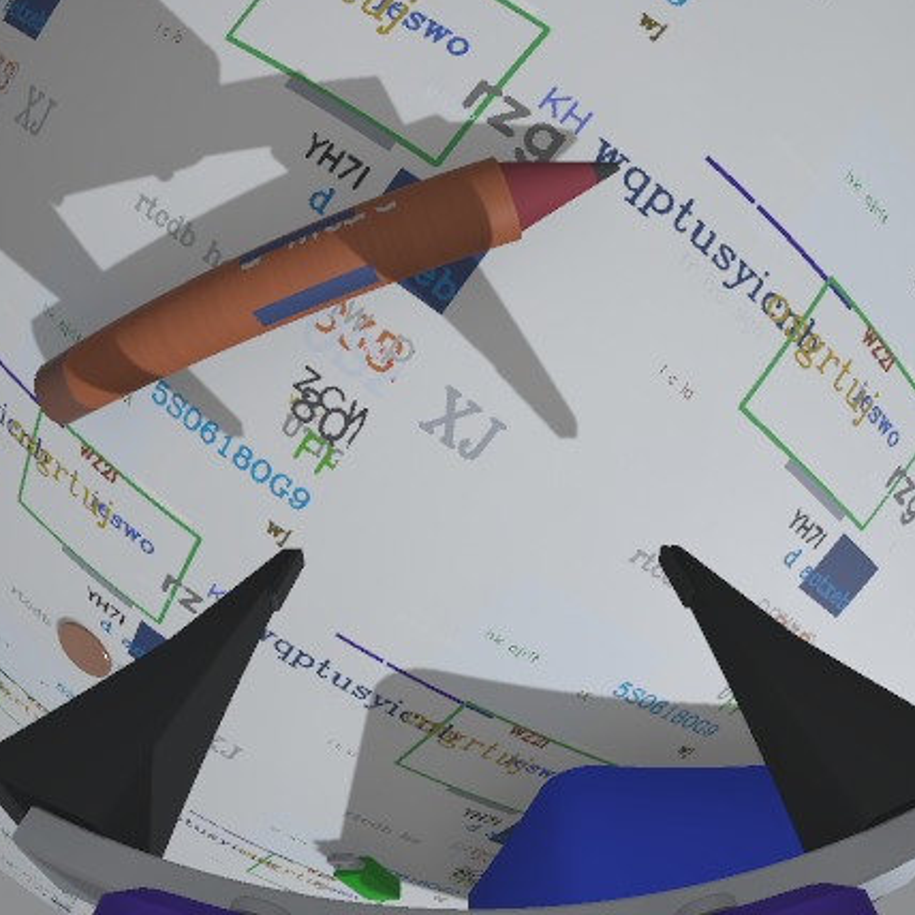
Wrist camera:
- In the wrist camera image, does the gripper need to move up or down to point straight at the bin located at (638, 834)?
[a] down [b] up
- [a]
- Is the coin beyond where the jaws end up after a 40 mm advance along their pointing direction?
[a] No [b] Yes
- [a]
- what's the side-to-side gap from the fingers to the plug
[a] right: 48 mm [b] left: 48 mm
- [b]
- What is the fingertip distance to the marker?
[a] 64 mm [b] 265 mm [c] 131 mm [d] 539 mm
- [a]
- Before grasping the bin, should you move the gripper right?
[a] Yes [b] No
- [a]
